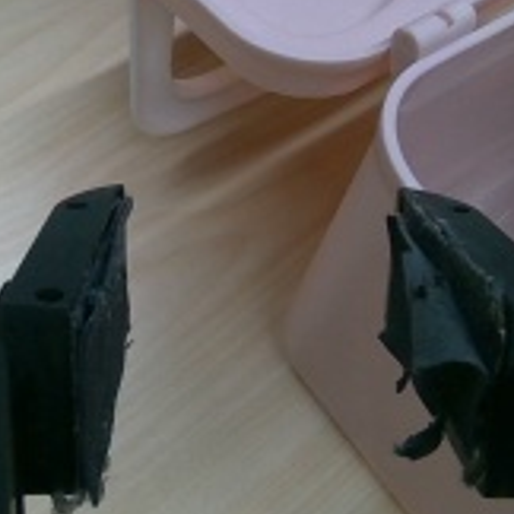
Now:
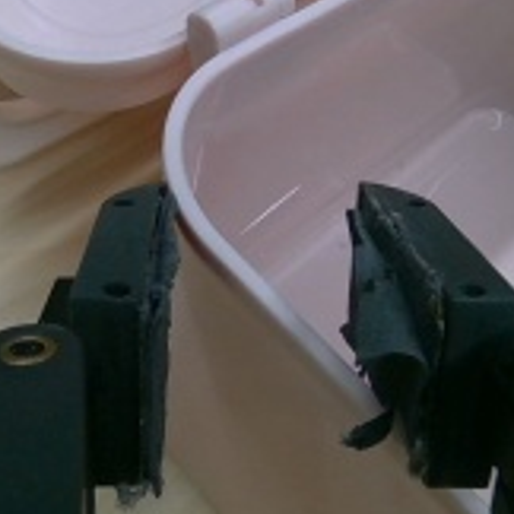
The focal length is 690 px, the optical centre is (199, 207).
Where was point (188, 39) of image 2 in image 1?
[391, 47]
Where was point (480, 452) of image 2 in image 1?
on the gripper
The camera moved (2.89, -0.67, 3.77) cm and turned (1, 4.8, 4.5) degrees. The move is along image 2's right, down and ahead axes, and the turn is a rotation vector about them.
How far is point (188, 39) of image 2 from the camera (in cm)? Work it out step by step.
Match in image 1: (391, 47)
Lens distortion: small
Without the rotation = (391, 47) rotated by (-1, -4.8, -4.5) degrees = (317, 51)
Parallax in x = 317 - 188 = 129 px
Pixels from centre = 317 - 199 = 118 px
Depth = (focal length * move right - pixels from centre * move ahead) / parallax = (690 * 2.89 - 118 * 3.77) / 129 = (1994.1 - 444.86) / 129 = 1549.24 / 129 = 12.0 cm
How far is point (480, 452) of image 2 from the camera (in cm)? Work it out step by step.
Match in image 1: it moves with the camera, so can't triangulate
Depth ≈ 7.8 cm
